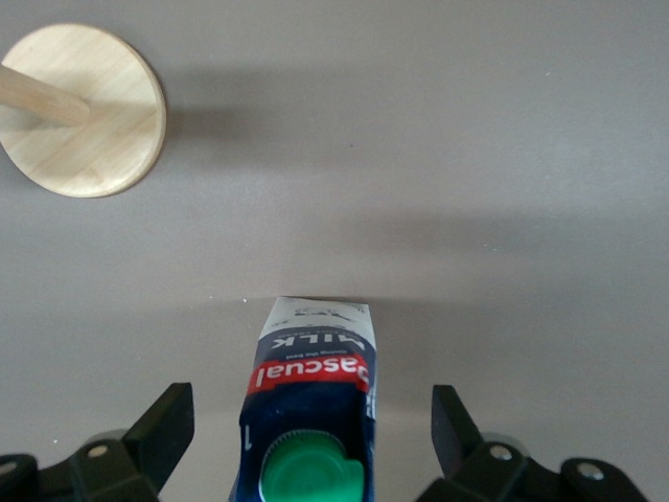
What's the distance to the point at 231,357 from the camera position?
~0.335 m
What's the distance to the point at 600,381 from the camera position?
~0.343 m
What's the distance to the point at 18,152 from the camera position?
~0.301 m
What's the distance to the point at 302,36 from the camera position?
~0.303 m
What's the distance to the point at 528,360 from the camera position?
~0.339 m
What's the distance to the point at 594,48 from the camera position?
~0.308 m
